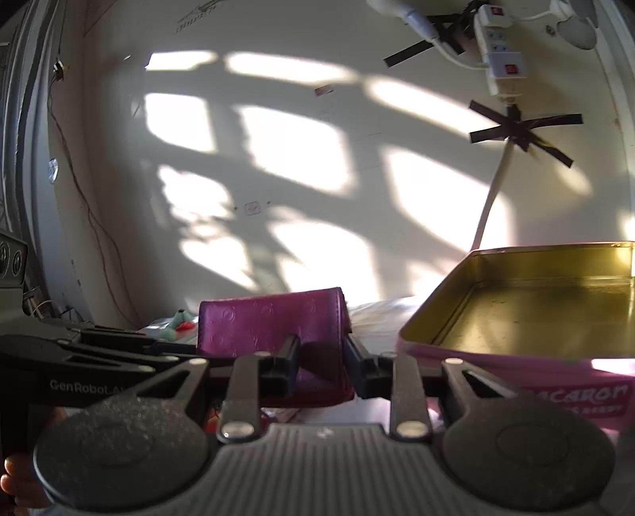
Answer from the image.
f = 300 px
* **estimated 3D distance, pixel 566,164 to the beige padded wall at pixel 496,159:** not found
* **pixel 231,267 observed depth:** 23.8 inches
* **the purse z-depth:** 5.0 inches
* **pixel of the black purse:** not in the image
